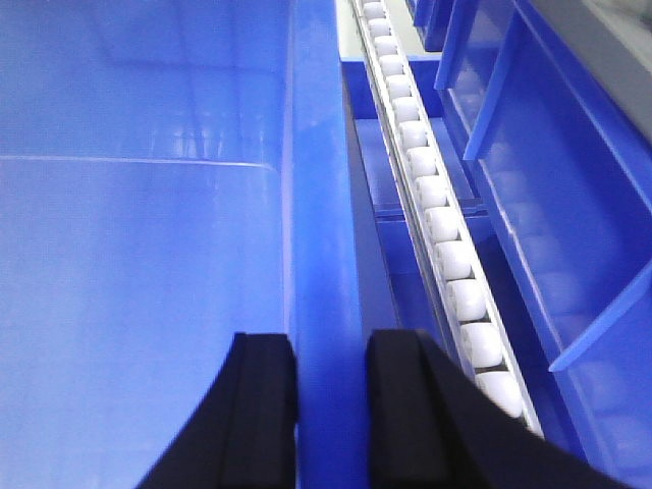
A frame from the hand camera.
If I'm looking through this camera, how far away is point <389, 345>, in inches? Leave out the unit.
3.9

is point <118, 191> closer than 5.7 inches to the camera
No

Which of these two is further from the camera: point <583, 198>, point <5, 438>?
point <583, 198>

What's the camera depth reading for point <621, 265>, in inches? Leave out the unit.
10.4

Tell me the distance between the camera and point <215, 314>. [inches] Leave out the unit.
10.8

